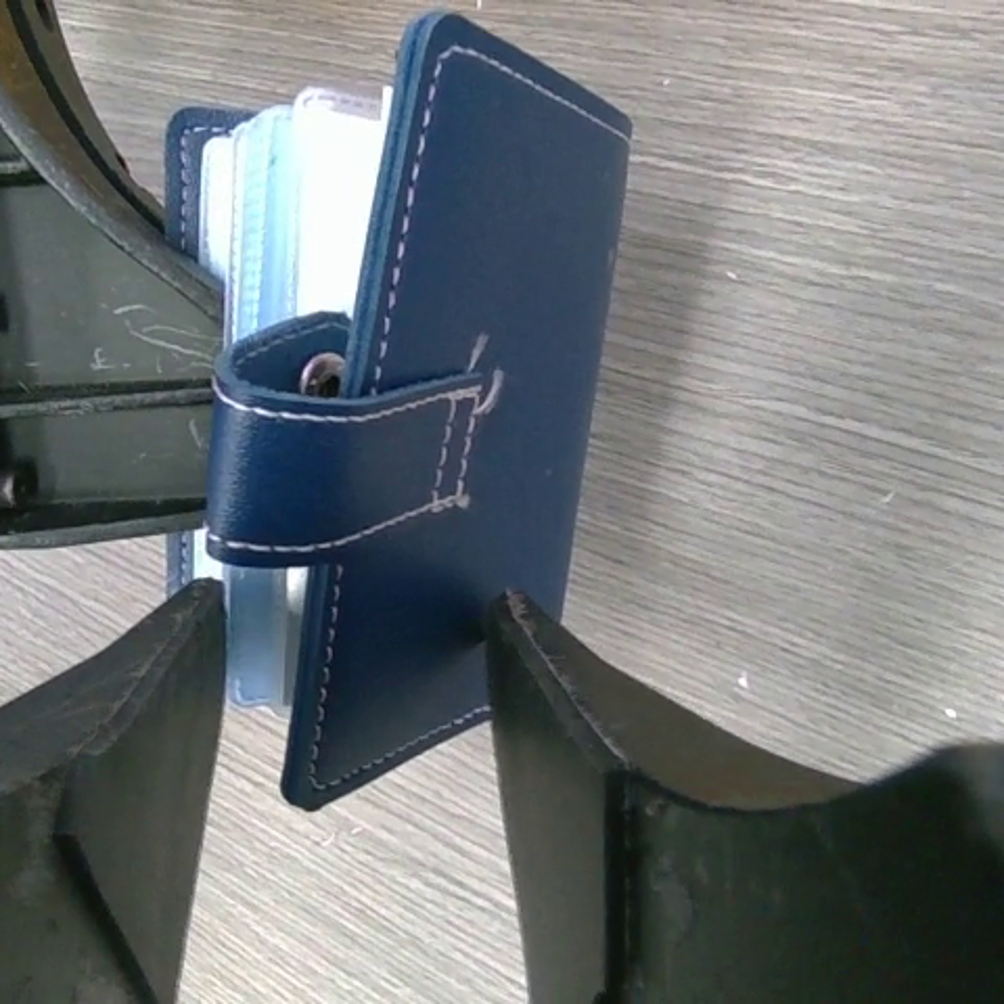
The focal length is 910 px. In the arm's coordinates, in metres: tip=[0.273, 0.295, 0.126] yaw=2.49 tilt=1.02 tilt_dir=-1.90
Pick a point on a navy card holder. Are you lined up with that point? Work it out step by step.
Navy card holder: pixel (396, 469)
Spot straight below the gripper: (354, 607)
Offset right in the picture ≈ 0.014 m
Offset up in the picture ≈ 0.021 m
Picture right, in the arm's axes = (cos(yaw), sin(yaw)) = (cos(2.49), sin(2.49)) = (-0.795, 0.606)
Picture up, in the arm's axes = (-sin(yaw), cos(yaw)) = (-0.606, -0.795)
Move = offset right × picture right + offset up × picture up = 0.014 × (-0.795, 0.606) + 0.021 × (-0.606, -0.795) = (-0.024, -0.008) m
Goal = tip + move = (0.273, 0.295) + (-0.024, -0.008) = (0.249, 0.287) m
Length of the move = √((-0.024)² + (-0.008)²) = 0.025 m
Lined up (within 0.02 m)? 0.025 ≥ 0.02, so no
